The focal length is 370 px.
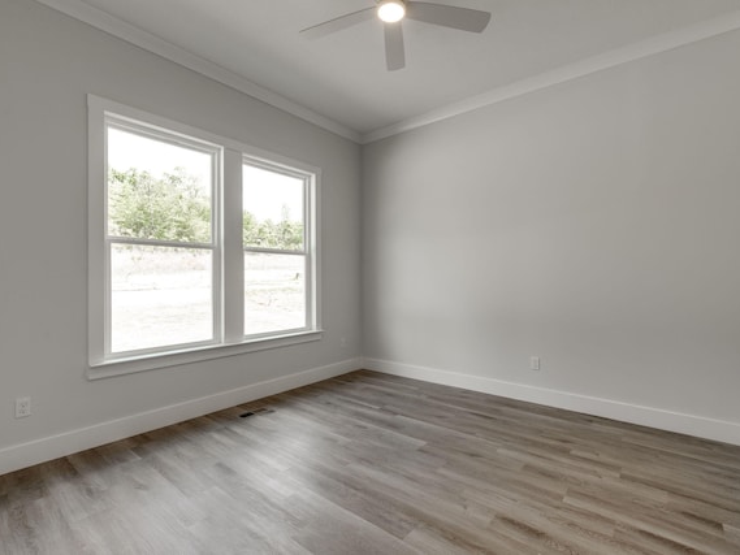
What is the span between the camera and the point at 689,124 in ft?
8.65

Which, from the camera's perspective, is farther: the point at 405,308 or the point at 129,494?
the point at 405,308

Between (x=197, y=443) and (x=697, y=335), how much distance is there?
370 cm

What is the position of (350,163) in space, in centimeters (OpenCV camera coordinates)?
(-24, -146, 470)

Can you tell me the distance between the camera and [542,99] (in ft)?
10.9

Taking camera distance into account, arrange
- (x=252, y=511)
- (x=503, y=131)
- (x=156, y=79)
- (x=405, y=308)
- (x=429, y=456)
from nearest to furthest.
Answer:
(x=252, y=511) < (x=429, y=456) < (x=156, y=79) < (x=503, y=131) < (x=405, y=308)

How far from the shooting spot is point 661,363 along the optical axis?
276cm

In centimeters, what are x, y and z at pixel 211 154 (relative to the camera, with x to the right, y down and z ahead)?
(-143, -112, 338)

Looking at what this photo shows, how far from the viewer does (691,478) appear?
6.79 ft

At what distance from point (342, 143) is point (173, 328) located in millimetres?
2855

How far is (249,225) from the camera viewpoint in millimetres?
3681

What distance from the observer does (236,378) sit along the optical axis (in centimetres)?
348

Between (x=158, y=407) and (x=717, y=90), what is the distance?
480cm

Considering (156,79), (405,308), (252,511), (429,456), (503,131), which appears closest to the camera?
(252,511)

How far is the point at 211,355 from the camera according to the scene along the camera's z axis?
10.8ft

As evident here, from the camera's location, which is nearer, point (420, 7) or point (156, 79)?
point (420, 7)

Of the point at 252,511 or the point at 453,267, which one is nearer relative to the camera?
the point at 252,511

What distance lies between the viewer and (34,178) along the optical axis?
2404 mm

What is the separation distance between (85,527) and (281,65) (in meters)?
3.43

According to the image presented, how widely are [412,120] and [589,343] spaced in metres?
3.00

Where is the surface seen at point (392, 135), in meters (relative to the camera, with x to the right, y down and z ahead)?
(0.28, -1.73, 4.49)

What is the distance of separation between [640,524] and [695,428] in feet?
4.72

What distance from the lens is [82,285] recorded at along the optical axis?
259cm
